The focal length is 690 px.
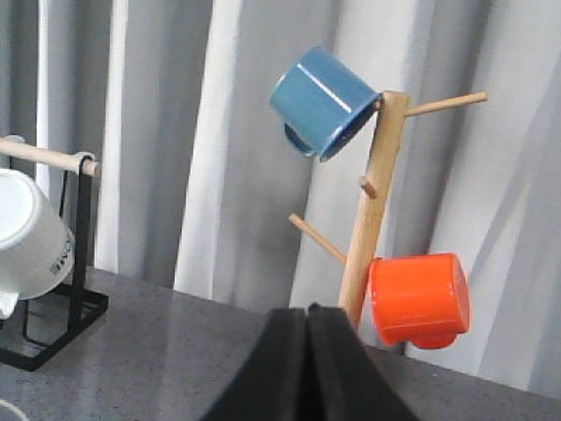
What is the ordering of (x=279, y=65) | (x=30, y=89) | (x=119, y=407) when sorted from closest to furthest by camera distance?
1. (x=119, y=407)
2. (x=279, y=65)
3. (x=30, y=89)

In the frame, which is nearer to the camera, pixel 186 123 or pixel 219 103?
pixel 219 103

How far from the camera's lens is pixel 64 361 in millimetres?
638

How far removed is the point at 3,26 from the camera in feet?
2.500

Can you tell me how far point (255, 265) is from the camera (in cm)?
79.7

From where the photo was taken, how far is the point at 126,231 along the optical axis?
798 mm

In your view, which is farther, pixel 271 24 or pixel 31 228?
pixel 271 24

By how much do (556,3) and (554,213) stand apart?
0.190 metres

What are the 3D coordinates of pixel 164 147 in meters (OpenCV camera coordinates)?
(-0.130, -0.071, 0.780)

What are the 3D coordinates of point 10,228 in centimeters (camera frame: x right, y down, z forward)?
(-21.1, 1.4, 55.4)

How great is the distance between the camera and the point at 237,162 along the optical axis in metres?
0.733

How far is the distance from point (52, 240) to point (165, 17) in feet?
0.885

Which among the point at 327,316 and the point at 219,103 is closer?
the point at 327,316

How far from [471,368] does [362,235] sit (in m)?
0.232

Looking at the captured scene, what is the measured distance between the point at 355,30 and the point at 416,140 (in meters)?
0.124

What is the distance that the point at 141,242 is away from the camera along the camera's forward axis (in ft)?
2.673

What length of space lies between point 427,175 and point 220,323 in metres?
0.267

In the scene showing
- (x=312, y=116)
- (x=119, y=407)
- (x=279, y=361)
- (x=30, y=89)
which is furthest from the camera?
(x=30, y=89)

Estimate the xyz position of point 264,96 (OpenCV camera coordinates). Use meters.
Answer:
(-0.017, -0.119, 0.719)

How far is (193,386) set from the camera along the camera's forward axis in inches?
24.92

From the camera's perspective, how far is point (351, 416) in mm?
79

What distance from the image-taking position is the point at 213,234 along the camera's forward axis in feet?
2.487

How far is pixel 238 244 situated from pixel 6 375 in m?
0.273
